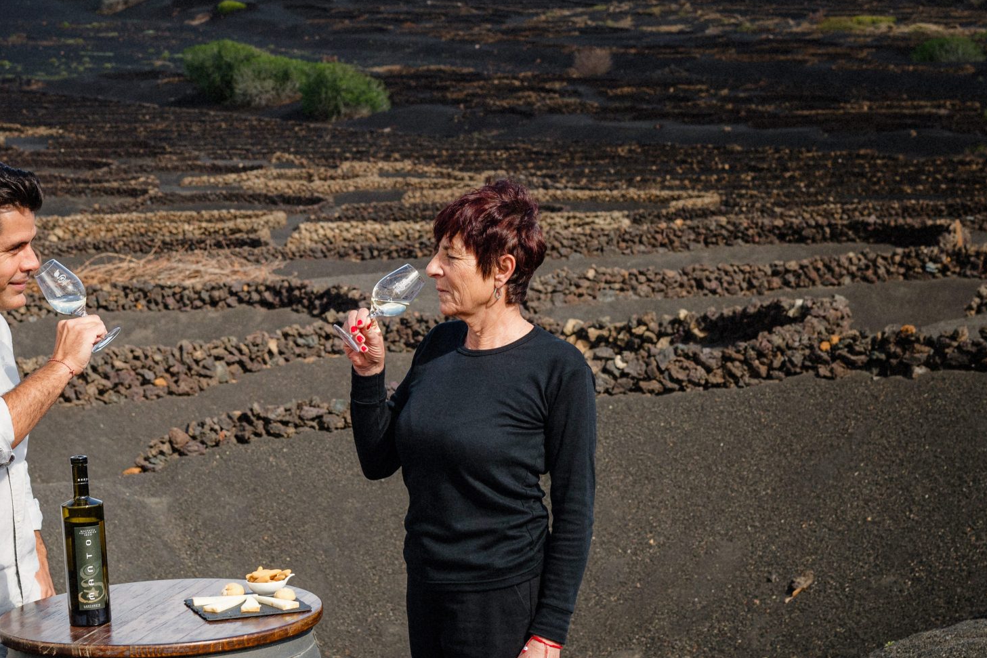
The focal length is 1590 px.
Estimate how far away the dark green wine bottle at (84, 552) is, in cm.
342.2
